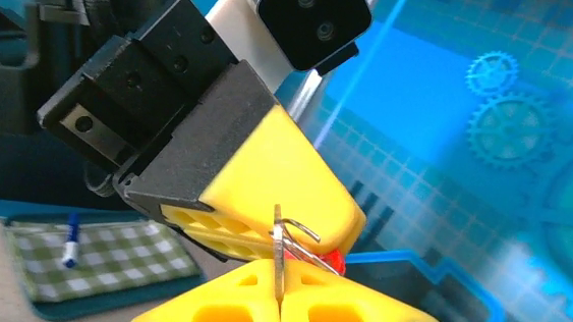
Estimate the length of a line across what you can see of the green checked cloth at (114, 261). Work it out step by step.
True size ≈ 30.0 cm
Edge pixels: (16, 262), (194, 261)
Apparent size = sqrt((194 - 16)^2 + (262 - 261)^2) = 178 px
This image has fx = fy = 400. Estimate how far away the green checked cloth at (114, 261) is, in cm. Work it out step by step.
Depth = focal length * true size / apparent size = 400 * 30.0 / 178 = 67.4 cm
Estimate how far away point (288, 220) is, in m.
0.10
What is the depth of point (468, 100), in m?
0.68
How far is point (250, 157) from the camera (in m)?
0.11
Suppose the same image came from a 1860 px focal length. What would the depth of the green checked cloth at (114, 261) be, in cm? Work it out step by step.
Depth = focal length * true size / apparent size = 1860 * 30.0 / 178 = 313.5 cm
